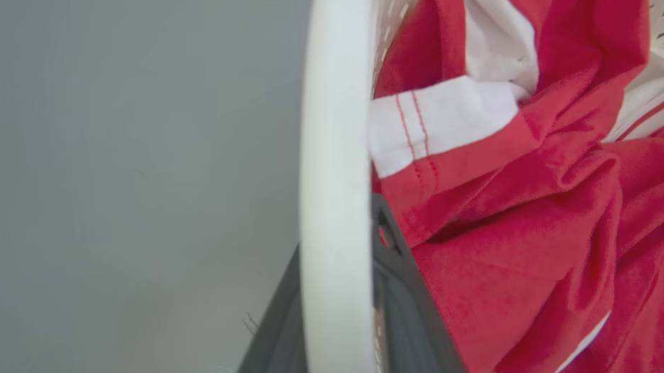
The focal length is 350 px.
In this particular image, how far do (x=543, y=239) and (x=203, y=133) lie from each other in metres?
0.191

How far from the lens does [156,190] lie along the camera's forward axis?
8.45 inches

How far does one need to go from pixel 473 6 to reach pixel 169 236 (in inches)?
7.83

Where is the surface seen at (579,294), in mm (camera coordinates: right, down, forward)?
(103, 45, 141)

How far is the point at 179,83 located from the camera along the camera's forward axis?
0.219 m

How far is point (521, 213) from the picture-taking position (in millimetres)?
133

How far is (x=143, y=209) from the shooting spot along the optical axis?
214mm

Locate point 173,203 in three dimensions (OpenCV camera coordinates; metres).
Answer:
(-0.097, 0.010, 0.215)

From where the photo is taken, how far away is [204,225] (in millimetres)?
216

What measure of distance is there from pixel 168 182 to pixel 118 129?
46mm

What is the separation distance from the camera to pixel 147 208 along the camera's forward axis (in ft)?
0.702

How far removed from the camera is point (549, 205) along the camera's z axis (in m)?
0.133

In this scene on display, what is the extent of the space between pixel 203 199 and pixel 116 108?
0.078 meters

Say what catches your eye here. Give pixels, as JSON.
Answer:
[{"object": "side handle", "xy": [337, 155]}]

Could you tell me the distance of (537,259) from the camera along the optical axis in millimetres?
129
